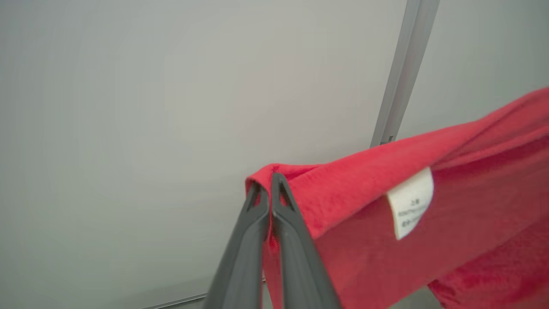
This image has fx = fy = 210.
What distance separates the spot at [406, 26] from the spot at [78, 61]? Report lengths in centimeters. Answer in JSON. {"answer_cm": 48.4}
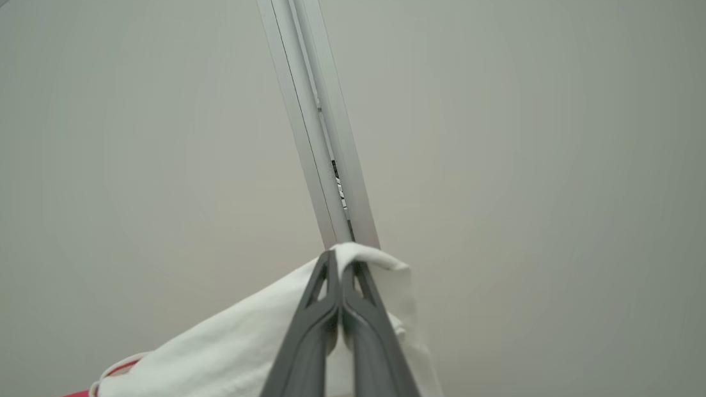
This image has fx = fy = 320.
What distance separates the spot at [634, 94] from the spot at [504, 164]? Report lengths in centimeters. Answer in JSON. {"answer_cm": 13.7}
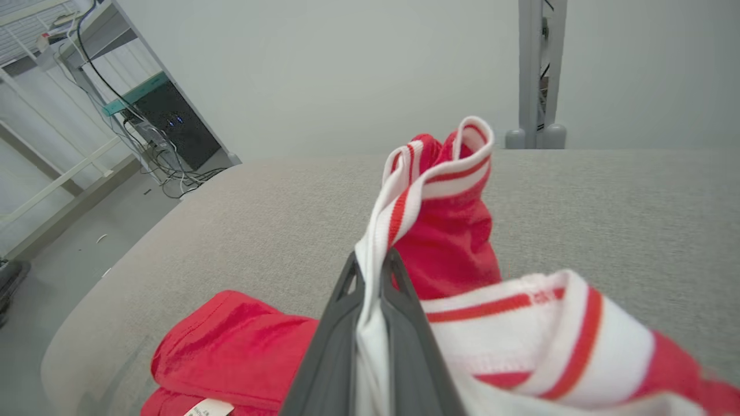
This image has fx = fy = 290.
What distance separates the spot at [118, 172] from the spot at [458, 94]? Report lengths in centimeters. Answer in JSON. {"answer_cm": 238.2}
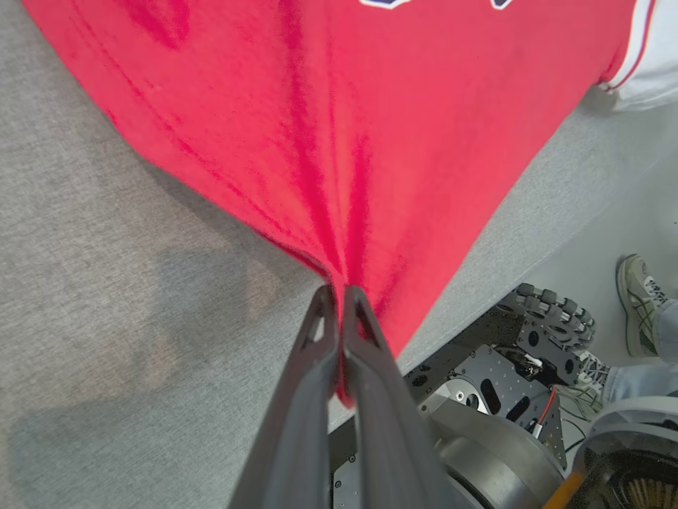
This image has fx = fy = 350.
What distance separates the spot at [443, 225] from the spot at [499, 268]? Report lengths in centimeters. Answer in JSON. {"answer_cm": 8.6}
